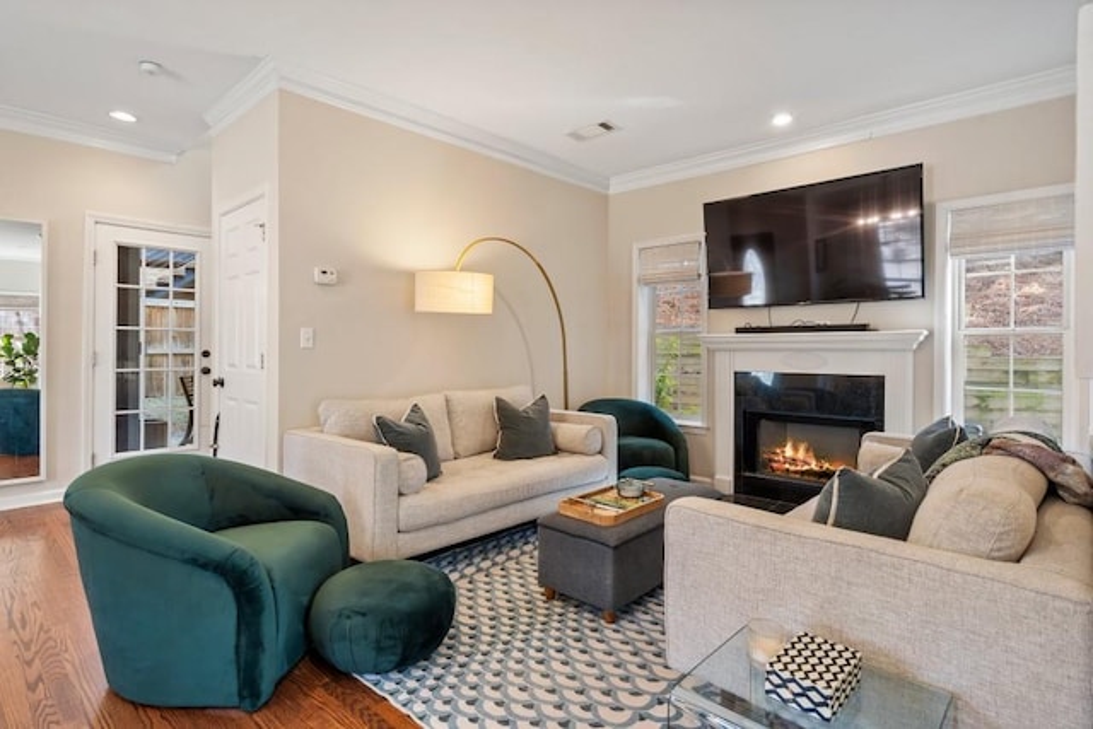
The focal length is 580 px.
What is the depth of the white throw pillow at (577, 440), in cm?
394.2
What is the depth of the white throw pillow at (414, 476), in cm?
287.7
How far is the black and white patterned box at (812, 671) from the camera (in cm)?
132.4
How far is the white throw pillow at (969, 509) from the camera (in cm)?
142.2
